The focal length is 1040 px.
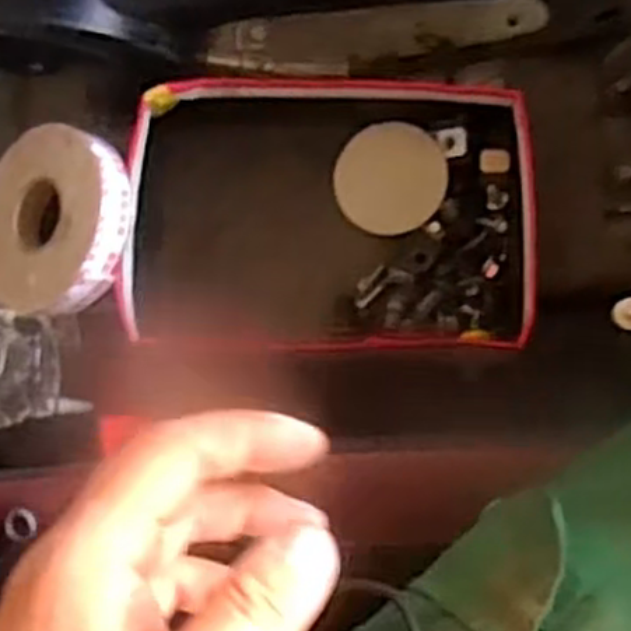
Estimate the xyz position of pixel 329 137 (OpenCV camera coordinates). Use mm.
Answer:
(8, -100, 593)

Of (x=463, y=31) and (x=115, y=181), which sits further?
(x=463, y=31)

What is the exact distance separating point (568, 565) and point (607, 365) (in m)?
0.21

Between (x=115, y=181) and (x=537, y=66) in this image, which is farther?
(x=537, y=66)

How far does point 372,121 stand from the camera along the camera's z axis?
58.8cm

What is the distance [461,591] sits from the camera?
400mm

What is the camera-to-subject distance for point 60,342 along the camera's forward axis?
0.60 m

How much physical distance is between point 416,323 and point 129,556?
0.30m

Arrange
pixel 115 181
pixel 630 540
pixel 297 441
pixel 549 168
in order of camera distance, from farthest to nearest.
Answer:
1. pixel 549 168
2. pixel 115 181
3. pixel 630 540
4. pixel 297 441

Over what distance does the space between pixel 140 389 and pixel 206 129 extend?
153mm

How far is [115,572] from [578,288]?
0.36 m

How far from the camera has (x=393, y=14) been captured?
61.2 cm

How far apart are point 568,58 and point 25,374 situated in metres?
0.35

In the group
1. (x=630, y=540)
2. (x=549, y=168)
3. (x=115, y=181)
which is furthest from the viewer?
(x=549, y=168)

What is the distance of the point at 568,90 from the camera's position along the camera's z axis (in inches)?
23.29

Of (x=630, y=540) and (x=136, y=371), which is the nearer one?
(x=630, y=540)

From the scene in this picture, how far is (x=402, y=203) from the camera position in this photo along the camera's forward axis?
58.1cm

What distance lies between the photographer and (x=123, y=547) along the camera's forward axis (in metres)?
0.28

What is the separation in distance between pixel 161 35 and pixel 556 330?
0.872ft

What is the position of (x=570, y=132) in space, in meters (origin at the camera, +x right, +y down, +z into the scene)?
(0.146, -0.105, 0.590)

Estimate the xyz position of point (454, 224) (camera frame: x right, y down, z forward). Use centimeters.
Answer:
(7.6, -5.0, 57.0)

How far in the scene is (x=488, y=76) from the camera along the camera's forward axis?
23.84 inches

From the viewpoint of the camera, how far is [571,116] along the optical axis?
59.0cm
